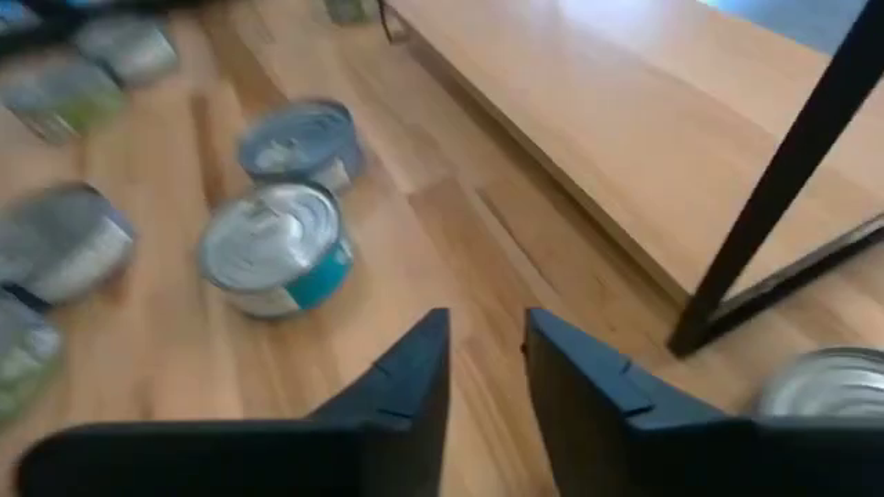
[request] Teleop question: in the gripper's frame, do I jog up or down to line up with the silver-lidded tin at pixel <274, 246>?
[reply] You'd move down.
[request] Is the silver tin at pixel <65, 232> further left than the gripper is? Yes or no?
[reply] Yes.
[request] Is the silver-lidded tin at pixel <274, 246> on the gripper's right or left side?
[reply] Pretty sure it's left.
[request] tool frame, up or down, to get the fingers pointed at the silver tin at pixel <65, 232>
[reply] It's down in the gripper's frame.
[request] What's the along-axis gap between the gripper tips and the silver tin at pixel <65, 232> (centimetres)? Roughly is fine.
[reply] About 17 centimetres, forward only.
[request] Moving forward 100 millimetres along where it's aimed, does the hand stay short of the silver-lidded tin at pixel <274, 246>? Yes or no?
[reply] Yes.
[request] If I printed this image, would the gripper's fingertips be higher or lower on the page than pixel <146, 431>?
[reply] In the image, the gripper's fingertips appear higher than pixel <146, 431>.
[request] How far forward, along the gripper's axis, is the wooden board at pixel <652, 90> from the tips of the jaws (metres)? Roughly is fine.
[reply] The wooden board at pixel <652, 90>: 0.20 metres.
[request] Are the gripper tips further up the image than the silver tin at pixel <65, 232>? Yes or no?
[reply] No.
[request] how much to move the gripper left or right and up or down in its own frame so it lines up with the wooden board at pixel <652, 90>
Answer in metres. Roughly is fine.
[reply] It's 0.12 metres right and 0.05 metres up.
